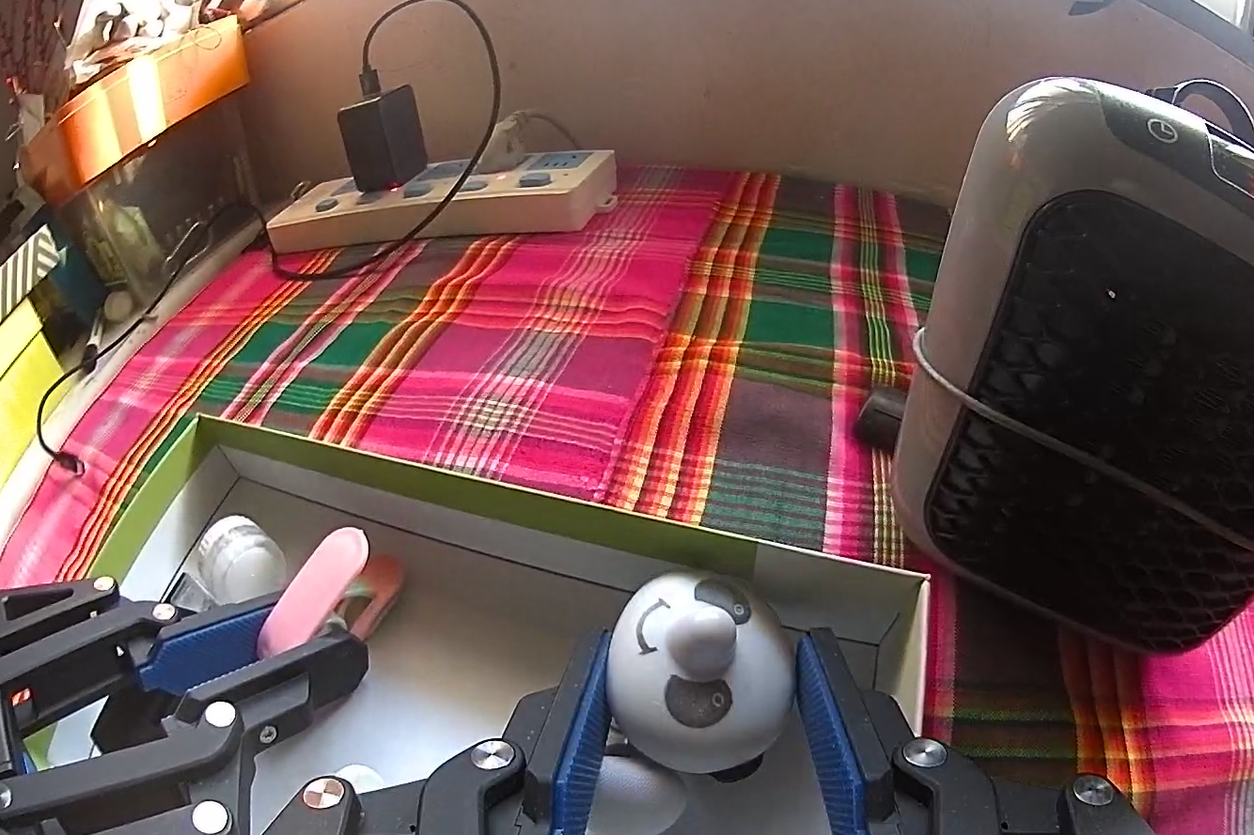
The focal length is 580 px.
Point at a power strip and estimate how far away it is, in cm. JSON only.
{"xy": [551, 193], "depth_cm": 26.8}
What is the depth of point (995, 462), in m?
0.114
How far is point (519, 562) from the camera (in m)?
0.151
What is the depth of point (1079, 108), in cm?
6.8
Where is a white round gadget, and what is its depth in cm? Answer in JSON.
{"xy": [702, 658], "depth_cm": 10.2}
